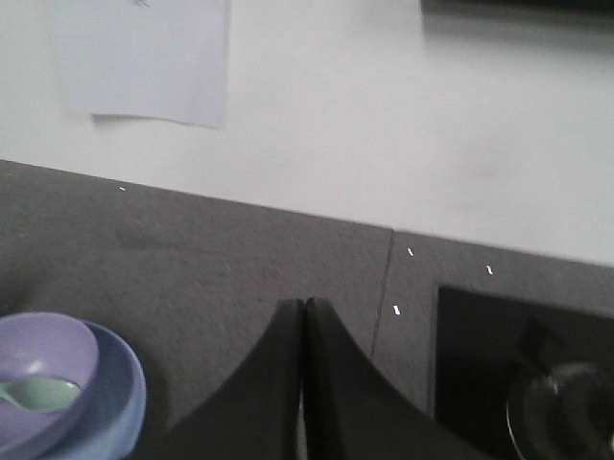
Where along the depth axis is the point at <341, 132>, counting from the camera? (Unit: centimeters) About 58 centimetres
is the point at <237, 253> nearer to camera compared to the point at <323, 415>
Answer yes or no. No
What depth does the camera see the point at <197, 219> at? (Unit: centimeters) About 63 centimetres
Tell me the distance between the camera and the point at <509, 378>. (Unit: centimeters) About 44 centimetres
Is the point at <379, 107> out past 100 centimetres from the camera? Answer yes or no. No
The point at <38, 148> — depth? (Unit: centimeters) About 71 centimetres
